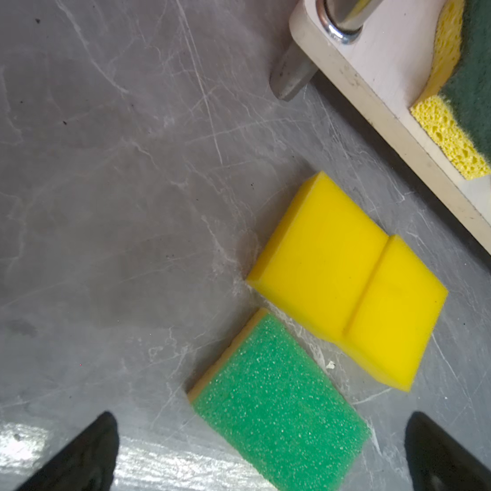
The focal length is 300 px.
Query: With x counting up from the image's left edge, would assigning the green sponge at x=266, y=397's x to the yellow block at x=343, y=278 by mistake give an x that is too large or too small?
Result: too small
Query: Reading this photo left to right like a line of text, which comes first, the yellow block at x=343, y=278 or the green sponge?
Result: the green sponge
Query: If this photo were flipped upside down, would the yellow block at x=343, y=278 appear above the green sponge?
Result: no
